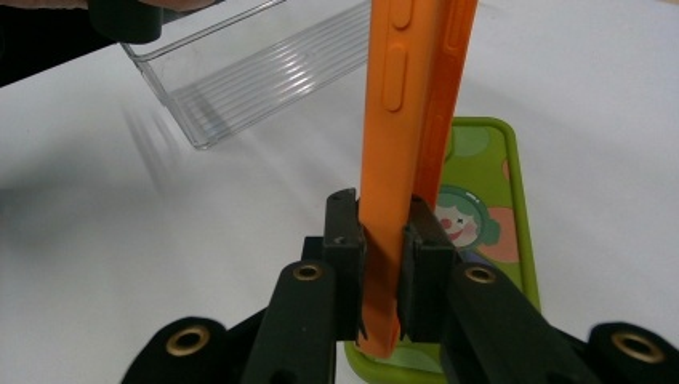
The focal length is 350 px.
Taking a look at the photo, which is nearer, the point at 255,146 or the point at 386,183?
the point at 386,183

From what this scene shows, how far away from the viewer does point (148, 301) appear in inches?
7.13

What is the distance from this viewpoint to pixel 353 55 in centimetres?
30.1

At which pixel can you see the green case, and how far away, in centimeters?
[481,232], 16.2 centimeters

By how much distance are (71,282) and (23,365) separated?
1.69 inches

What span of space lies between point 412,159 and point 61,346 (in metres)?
0.202

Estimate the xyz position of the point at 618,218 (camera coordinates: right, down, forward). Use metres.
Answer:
(0.135, 0.013, 0.167)

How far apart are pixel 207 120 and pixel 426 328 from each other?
244 mm

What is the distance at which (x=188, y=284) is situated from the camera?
18.3cm

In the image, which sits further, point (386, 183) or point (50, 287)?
point (50, 287)

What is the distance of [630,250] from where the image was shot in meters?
0.157

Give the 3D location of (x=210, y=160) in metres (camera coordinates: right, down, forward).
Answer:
(-0.090, -0.022, 0.243)

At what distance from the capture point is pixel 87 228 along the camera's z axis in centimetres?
22.3

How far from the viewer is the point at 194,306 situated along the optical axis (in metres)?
0.175

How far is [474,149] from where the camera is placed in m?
0.195

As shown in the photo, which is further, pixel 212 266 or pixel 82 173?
pixel 82 173

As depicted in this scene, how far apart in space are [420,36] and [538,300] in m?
0.120

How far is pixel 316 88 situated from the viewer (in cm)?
27.7
